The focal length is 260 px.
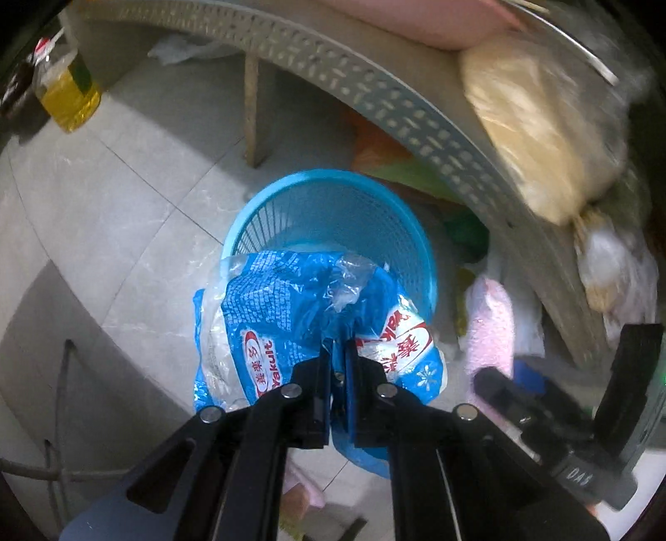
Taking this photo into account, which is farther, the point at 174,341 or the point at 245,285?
the point at 174,341

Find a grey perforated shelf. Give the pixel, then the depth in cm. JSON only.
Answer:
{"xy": [374, 91], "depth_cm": 16.4}

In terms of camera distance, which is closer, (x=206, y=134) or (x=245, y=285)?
(x=245, y=285)

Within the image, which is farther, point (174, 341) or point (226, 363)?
point (174, 341)

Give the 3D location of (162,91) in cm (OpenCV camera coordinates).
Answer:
(-44.3, -47.4, 43.3)

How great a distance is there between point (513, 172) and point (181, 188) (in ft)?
1.756

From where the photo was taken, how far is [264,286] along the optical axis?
126 millimetres

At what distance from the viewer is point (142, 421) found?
1.140ft

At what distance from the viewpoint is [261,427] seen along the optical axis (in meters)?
0.060

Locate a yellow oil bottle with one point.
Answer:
(70, 95)

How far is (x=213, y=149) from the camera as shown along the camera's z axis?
46.0cm

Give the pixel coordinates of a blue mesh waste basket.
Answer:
(333, 207)

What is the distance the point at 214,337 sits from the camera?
126mm

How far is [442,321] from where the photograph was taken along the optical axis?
21.14 inches

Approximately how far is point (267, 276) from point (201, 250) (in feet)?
1.226

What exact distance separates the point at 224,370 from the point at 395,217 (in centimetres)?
26.9

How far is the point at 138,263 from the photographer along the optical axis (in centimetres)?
39.5

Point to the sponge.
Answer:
(491, 329)

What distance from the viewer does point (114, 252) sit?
1.245ft

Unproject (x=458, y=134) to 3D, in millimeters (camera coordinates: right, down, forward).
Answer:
(93, -102, 155)

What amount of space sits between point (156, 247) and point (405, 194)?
0.492 metres
